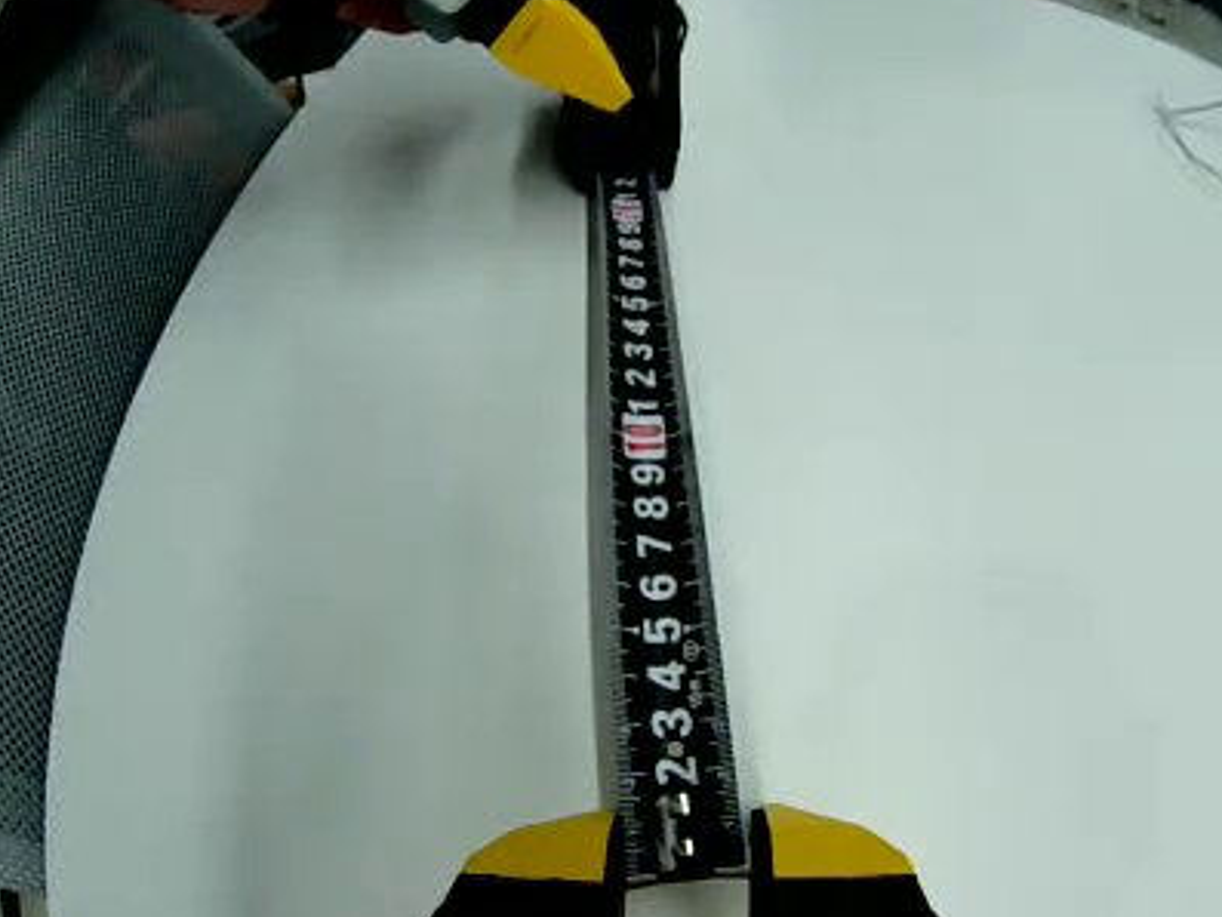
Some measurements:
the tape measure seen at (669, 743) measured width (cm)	2.3
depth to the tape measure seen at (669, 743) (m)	0.118
